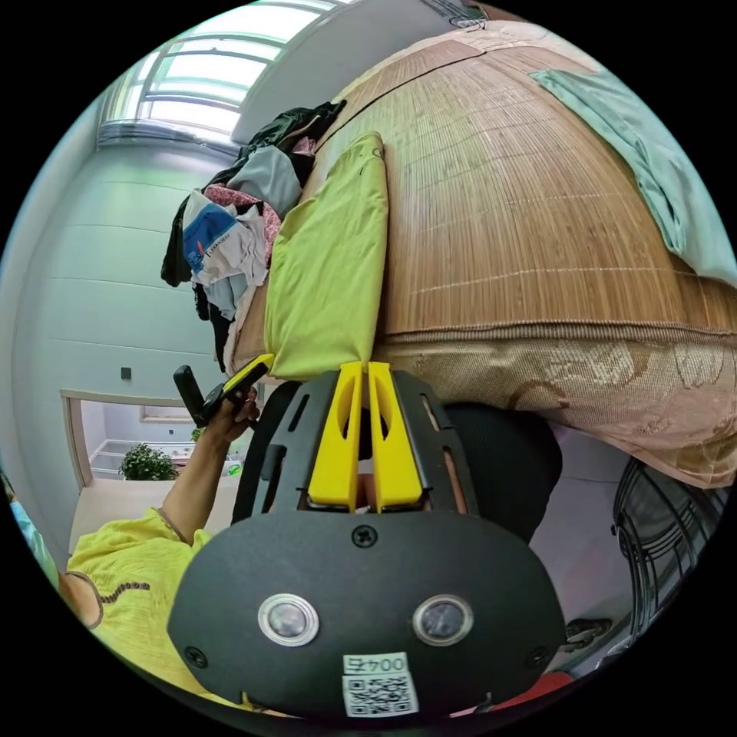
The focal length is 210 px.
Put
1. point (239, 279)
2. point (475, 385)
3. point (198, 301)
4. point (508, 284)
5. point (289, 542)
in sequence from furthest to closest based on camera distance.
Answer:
point (198, 301)
point (239, 279)
point (475, 385)
point (508, 284)
point (289, 542)

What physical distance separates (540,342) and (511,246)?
79mm

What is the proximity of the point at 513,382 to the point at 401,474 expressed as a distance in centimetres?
12.0

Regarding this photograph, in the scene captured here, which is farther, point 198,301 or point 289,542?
point 198,301

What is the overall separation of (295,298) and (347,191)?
0.685 feet

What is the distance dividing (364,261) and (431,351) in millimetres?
133

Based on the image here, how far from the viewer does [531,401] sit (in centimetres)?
13.1

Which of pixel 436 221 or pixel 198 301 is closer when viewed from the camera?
pixel 436 221

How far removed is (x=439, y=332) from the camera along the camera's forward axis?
17.1cm

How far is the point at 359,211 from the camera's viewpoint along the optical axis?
24.9 cm

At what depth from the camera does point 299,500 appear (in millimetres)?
57

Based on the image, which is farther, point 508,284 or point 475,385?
point 475,385

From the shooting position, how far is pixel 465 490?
2.38 inches

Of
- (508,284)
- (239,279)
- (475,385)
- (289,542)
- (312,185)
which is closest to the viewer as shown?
(289,542)

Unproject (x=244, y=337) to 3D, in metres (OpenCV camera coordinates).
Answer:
(-0.459, -0.134, 0.693)

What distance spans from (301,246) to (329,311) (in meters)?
0.21

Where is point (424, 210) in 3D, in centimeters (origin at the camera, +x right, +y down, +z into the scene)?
(5.8, -17.9, 19.1)

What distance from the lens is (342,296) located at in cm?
25.1

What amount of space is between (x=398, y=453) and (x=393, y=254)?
219mm

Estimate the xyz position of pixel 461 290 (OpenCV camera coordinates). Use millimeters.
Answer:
(74, -69, 161)

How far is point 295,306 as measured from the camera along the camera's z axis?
33.4 centimetres

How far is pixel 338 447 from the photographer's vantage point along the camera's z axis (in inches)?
2.92

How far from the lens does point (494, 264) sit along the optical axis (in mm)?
140
